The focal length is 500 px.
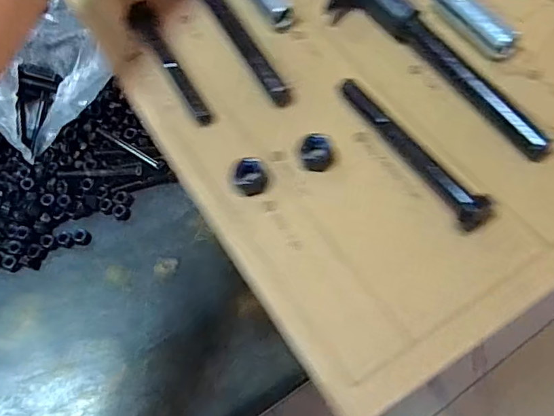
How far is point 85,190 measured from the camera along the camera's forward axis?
0.535 meters

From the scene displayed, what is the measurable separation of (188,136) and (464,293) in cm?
14.3

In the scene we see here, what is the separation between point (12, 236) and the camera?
50.2cm

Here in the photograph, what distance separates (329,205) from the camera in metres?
0.225

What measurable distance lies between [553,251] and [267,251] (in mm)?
113

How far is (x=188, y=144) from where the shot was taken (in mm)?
244

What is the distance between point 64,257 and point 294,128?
1.191ft

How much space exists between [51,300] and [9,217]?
0.333 ft

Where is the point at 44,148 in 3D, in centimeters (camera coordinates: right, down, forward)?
(-25.9, -6.6, 54.0)

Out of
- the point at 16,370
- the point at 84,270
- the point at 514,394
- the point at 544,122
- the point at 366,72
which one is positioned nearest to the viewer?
the point at 544,122

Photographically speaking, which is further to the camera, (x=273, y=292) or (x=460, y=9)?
(x=460, y=9)

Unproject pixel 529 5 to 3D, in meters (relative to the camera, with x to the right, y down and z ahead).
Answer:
(0.128, -0.103, 0.263)

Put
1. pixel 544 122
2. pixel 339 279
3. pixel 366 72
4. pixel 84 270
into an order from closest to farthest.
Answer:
pixel 339 279 → pixel 544 122 → pixel 366 72 → pixel 84 270

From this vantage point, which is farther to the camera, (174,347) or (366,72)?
(174,347)

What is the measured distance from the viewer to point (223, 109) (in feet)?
0.819

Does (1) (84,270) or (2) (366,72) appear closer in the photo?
(2) (366,72)

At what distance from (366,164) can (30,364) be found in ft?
1.304

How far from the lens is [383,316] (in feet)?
0.656

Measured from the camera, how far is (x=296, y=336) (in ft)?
0.660

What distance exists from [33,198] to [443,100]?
0.438 metres

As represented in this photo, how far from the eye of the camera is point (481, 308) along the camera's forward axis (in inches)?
7.72

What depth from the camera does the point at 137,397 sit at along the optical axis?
0.456 metres

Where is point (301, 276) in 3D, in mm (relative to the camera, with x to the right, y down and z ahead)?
(10, 29, 212)
